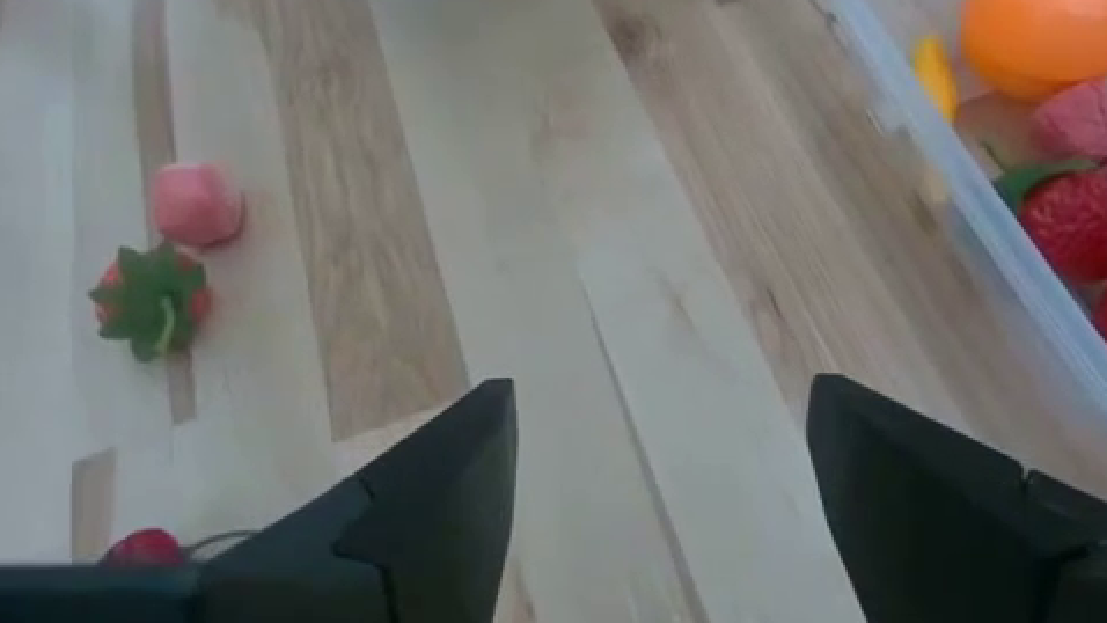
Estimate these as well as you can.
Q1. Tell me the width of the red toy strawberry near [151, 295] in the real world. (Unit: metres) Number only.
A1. 0.033

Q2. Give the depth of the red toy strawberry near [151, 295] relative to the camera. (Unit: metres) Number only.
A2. 0.239

